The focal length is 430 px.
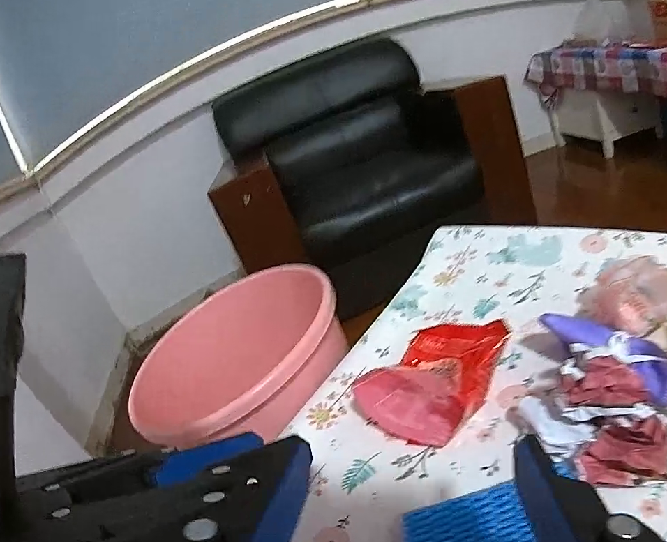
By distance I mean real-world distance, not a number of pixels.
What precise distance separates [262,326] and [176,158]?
146.9 cm

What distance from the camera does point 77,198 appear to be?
165.9 centimetres

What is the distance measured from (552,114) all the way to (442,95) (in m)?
1.119

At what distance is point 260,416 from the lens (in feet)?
0.966

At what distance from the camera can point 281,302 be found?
18.30 inches

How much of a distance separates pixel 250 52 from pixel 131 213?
830 mm

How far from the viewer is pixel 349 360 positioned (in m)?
0.325

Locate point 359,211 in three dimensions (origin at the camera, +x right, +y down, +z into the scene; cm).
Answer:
(6.8, -16.2, 116.6)

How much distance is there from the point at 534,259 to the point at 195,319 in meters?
0.357

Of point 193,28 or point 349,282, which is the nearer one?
point 349,282

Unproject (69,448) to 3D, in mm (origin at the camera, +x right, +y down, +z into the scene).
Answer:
(-711, 411, 894)

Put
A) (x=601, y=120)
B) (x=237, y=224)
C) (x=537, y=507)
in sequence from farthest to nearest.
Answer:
(x=601, y=120)
(x=237, y=224)
(x=537, y=507)

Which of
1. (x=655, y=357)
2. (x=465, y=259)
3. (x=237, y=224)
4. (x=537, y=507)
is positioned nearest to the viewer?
(x=537, y=507)

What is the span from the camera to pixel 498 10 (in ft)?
5.480

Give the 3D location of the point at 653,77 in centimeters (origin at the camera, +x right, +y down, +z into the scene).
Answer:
(111.4, -78.6, 115.1)

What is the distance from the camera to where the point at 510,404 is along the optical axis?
0.232 metres

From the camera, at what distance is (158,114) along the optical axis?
5.218 feet

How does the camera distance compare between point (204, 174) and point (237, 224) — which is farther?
point (204, 174)

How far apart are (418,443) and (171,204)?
1.765 m

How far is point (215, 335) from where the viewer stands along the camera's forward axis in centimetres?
47.8

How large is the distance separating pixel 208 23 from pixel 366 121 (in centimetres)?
81.1

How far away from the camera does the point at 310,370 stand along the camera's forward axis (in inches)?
12.41

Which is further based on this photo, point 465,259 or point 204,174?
point 204,174
